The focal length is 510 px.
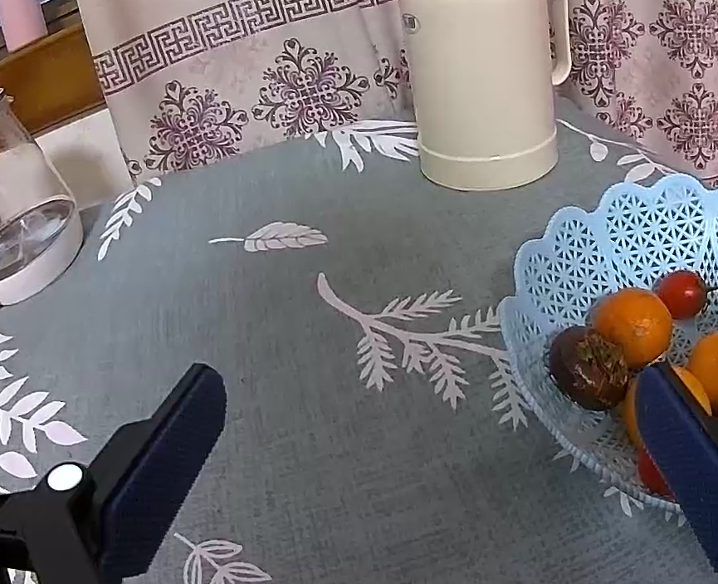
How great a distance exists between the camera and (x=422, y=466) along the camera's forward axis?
0.223m

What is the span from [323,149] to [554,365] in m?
0.383

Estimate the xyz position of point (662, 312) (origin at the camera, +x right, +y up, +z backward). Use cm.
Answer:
(14.1, -1.3, -21.0)

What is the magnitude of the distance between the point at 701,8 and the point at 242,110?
67.5cm

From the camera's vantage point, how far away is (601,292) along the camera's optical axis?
25.7 centimetres

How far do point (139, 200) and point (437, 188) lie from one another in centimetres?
33.4

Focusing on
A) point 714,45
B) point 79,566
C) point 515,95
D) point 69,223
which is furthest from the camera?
point 714,45

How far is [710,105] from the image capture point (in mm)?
626

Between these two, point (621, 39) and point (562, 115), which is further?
point (621, 39)

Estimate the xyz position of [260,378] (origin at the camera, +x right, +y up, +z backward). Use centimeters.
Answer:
(-5.8, -5.0, -29.1)

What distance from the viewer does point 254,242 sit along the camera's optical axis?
0.406m

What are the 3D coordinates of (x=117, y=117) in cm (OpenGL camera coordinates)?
(-29.3, 19.4, -53.4)

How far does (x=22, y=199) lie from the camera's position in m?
0.429

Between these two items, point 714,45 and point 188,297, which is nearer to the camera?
point 188,297

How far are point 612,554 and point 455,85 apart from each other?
33.3 cm

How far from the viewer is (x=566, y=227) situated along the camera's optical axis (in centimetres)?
25.5

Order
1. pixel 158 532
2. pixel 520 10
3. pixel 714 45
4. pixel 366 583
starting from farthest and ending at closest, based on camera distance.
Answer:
pixel 714 45 > pixel 520 10 > pixel 366 583 > pixel 158 532

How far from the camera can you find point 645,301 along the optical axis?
213 mm

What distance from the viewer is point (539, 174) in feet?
1.306

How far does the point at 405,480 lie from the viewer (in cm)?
21.9

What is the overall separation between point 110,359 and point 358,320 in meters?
0.183

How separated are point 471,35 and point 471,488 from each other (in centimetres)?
30.5

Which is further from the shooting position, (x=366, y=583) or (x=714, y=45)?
(x=714, y=45)
